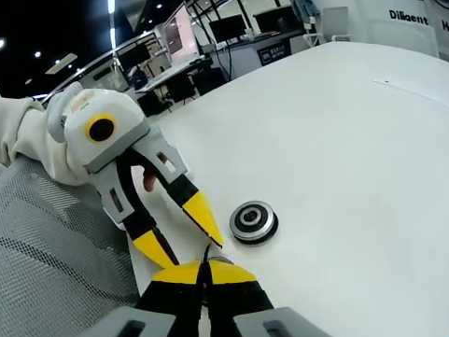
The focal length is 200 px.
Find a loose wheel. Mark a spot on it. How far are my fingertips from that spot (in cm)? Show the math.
Where the fingertips would meet: pixel (203, 259), depth ≈ 12.5 cm
Loose wheel: pixel (254, 222), depth ≈ 16.3 cm
Ahead = object depth - fingertip depth = 16.3 - 12.5 = 3.8 cm
Right of the fingertips ≈ 4.5 cm
Down from the fingertips ≈ -1.5 cm
Straight-line distance = sqrt(ahead^2 + right^2 + down^2) = sqrt(3.8^2 + 4.5^2 + (-1.5)^2) = 6.1 cm
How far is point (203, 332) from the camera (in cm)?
11.7
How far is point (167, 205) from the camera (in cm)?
26.6
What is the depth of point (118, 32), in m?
3.581
